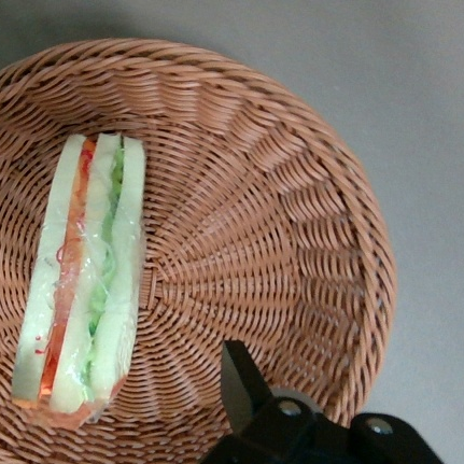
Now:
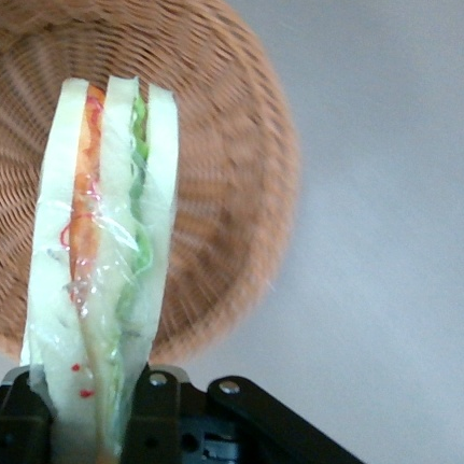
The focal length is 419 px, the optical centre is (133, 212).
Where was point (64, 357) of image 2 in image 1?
moved
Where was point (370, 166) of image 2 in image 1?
[439, 276]
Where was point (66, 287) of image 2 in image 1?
moved
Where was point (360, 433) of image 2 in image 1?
out of view
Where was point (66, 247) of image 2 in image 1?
moved
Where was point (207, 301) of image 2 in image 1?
hidden
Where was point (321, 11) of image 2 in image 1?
[397, 118]
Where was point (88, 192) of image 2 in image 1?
moved
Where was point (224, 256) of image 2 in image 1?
[292, 376]
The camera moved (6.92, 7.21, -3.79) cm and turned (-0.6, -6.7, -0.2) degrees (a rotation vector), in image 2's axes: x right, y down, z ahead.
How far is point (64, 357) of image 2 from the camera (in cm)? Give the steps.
In image 1: it moved, so can't triangulate
Estimated depth ≈ 10.7 cm
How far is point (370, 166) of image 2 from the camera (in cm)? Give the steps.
In image 1: (439, 276)
Lens distortion: small
Corrected for the turn = (439, 276) rotated by (0.6, 6.7, 0.2) degrees = (521, 279)
Parallax in x = 521 - 370 = 151 px
Pixels from centre = 521 - 133 = 388 px
Depth = (focal length × move right - pixels from centre × move ahead) / parallax = (419 × 6.92 - 388 × (-3.79)) / 151 = (2899.48 - (-1470.52)) / 151 = 4370 / 151 = 28.9 cm
